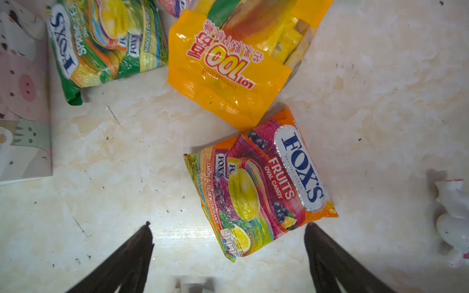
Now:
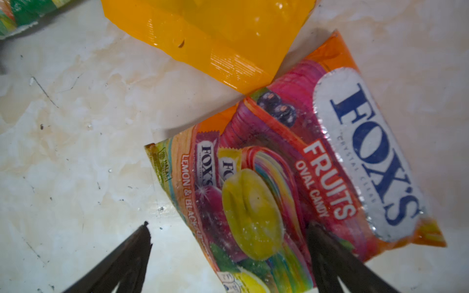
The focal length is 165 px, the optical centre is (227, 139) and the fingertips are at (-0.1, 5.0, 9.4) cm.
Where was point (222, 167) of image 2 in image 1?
[229, 167]
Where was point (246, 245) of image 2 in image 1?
[239, 211]
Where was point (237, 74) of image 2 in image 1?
[238, 120]
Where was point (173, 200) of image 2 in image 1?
[198, 186]
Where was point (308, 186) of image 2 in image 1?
[270, 178]
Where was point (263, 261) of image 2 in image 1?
[248, 222]
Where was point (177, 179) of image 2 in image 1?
[203, 173]
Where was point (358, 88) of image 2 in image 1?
[294, 134]
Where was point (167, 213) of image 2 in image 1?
[186, 200]
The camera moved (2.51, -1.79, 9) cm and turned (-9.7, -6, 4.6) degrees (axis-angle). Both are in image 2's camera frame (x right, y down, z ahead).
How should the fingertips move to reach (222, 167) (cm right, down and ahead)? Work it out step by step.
Match in image 1: (229, 167)
Lens distortion: small
Corrected for the turn = (229, 167) rotated by (9.7, 6, -4.6) degrees = (247, 138)
Shift in y = 138 - 167 = -29 px
Pixels from centre = 138 - 139 = -1 px
Depth = (focal length * move down - pixels from centre * move ahead) / shift = (165 * (-1.79) - (-1) * 9) / (-29) = (-295.35 - (-9)) / (-29) = -286.35 / (-29) = 9.9 cm
Right of the camera = (x - centre x) * depth / focal length = (222 - 227) * 9.9 / 165 = -0.3 cm
Down from the camera = (y - centre y) * depth / focal length = (167 - 139) * 9.9 / 165 = 1.7 cm
From the fingertips = (right, down, depth) - fingertips = (-0.3, 1.7, 9.9) - (-0.1, 5.0, 9.4) = (-0.2, -3.3, 0.5) cm
If I closed now, would that point be between the fingertips? no
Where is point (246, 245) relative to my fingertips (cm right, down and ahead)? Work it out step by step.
Match in image 1: (239, 211)
Lens distortion: small
Corrected for the turn = (239, 211) rotated by (9.7, 6, -4.6) degrees = (260, 179)
Shift in y = 179 - 245 = -66 px
Pixels from centre = 179 - 139 = 40 px
Depth = (focal length * move down - pixels from centre * move ahead) / shift = (165 * (-1.79) - 40 * 9) / (-66) = (-295.35 - 360) / (-66) = -655.35 / (-66) = 9.9 cm
Right of the camera ≈ 1.2 cm
Down from the camera ≈ 6.0 cm
From the fingertips = (right, down, depth) - fingertips = (1.2, 6.0, 9.9) - (-0.1, 5.0, 9.4) = (1.3, 1.0, 0.5) cm
If I closed now, would that point be between the fingertips? maybe
